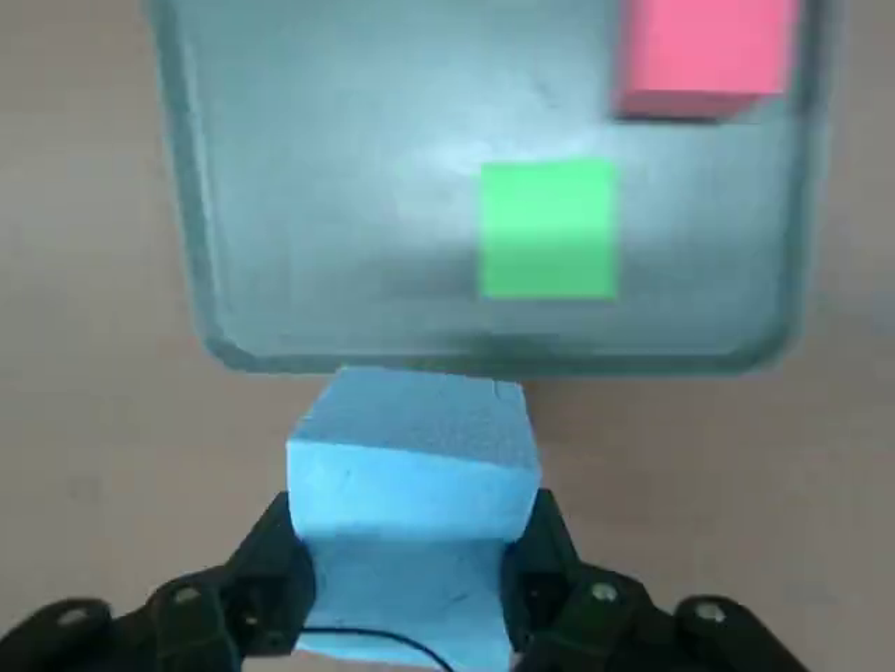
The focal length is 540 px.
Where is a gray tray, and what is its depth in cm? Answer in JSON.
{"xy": [336, 182], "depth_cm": 31.8}
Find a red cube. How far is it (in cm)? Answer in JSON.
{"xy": [699, 56], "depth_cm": 22.3}
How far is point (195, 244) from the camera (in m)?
0.337
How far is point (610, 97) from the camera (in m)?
0.286
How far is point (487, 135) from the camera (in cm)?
30.0
